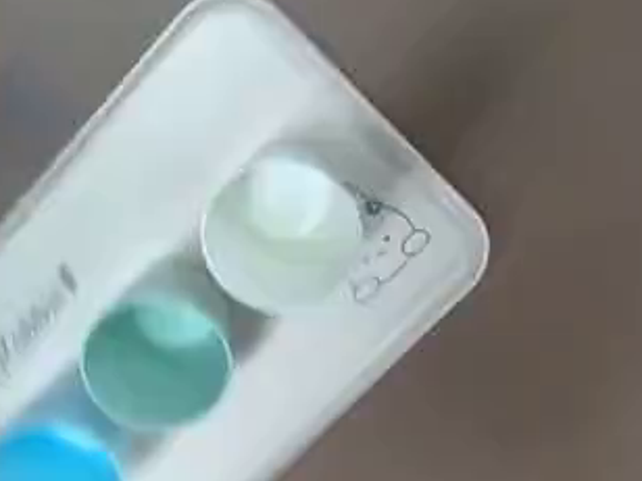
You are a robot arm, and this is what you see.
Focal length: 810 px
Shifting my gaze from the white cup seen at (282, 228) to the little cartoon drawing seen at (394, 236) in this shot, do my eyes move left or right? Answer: Right
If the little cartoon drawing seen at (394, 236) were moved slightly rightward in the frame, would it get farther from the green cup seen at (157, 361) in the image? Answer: Yes
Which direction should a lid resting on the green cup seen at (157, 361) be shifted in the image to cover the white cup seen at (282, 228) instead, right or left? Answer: Right
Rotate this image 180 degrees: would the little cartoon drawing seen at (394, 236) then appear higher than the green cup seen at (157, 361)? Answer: No
